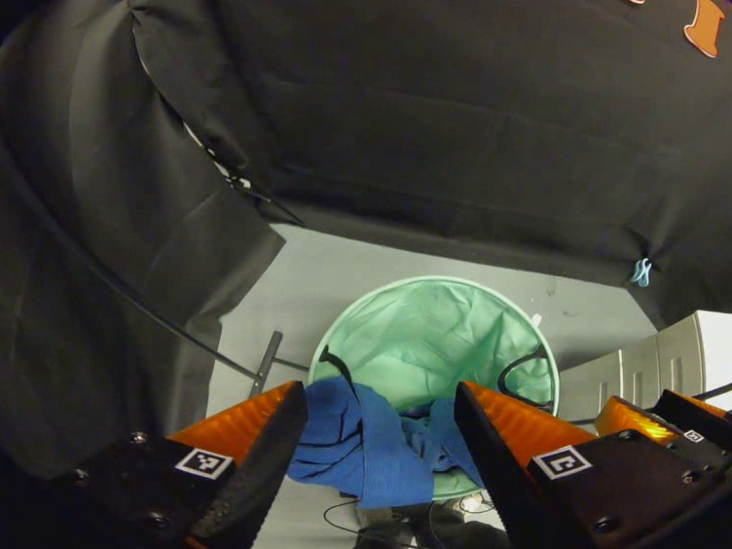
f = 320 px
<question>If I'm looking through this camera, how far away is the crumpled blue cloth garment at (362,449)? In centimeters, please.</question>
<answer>26.7 cm</answer>
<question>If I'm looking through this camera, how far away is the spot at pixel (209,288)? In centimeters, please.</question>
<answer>86.3 cm</answer>
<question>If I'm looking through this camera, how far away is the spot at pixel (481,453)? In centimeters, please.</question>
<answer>11.0 cm</answer>
